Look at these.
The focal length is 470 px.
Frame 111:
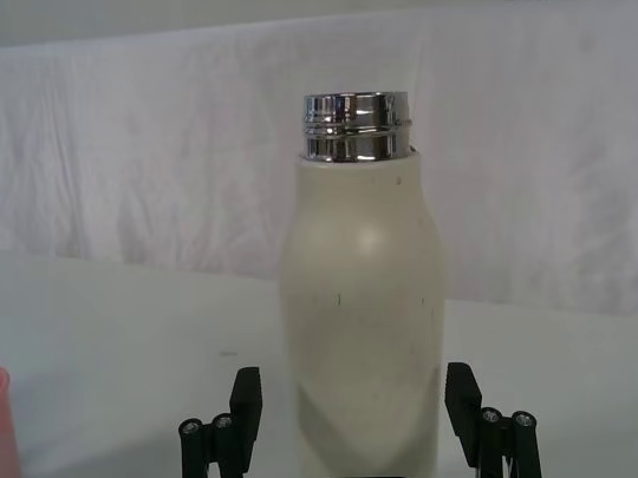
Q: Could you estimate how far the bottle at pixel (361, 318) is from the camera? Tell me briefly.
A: Around 16.5 centimetres.
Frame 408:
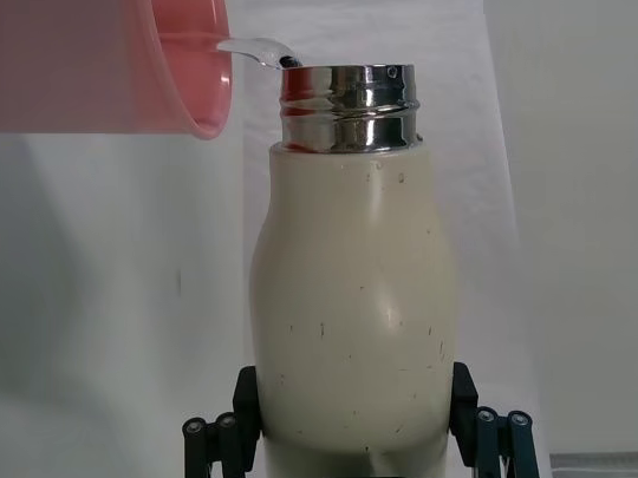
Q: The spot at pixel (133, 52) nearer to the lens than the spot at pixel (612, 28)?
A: Yes.
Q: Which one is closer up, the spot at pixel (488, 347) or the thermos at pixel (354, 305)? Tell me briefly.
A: The thermos at pixel (354, 305).
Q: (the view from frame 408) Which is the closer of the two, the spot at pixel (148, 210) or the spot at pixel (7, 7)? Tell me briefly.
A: The spot at pixel (7, 7), it seems.
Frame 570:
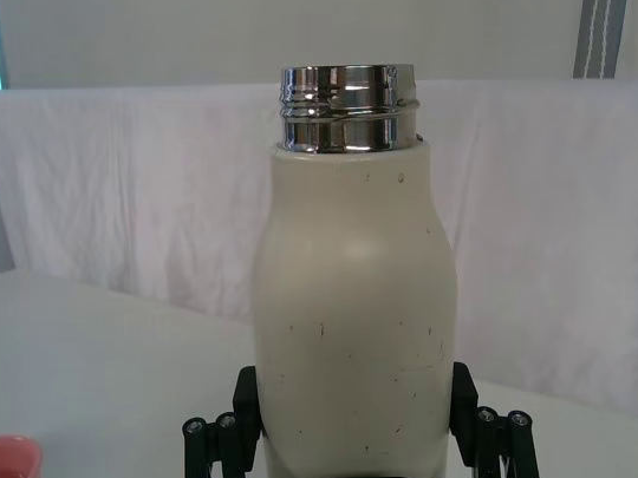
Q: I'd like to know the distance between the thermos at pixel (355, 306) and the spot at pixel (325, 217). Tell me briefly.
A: About 2.4 centimetres.
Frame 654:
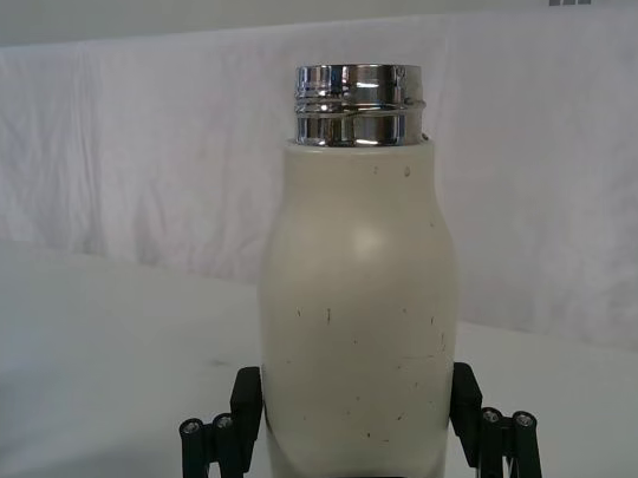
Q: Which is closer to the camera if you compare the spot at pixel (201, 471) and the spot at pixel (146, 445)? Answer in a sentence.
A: The spot at pixel (201, 471) is in front.
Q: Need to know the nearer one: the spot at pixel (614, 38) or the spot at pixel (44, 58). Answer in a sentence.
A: The closer one is the spot at pixel (614, 38).
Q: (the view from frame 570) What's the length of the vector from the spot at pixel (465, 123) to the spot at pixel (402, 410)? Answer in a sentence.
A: It's about 41.7 centimetres.
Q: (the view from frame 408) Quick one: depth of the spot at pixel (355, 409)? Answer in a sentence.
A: It's about 13.0 centimetres away.
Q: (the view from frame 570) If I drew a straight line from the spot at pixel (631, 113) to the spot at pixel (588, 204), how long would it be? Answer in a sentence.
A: It comes to 9.2 centimetres.
